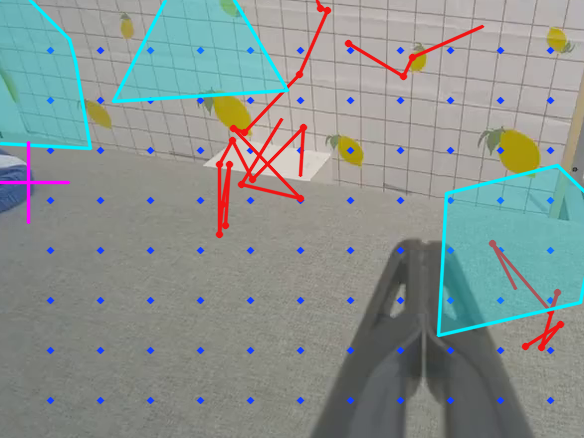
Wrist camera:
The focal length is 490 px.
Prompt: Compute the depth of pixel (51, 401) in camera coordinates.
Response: 29.2 cm

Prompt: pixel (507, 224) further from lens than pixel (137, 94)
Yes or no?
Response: No

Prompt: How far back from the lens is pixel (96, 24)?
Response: 109.5 cm

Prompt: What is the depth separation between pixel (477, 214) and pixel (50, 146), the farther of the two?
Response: 18.4 cm

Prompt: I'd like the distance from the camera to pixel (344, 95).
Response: 94.2 cm

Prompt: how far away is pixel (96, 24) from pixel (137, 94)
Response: 15.4 cm

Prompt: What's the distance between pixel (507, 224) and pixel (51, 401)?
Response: 33.8 cm

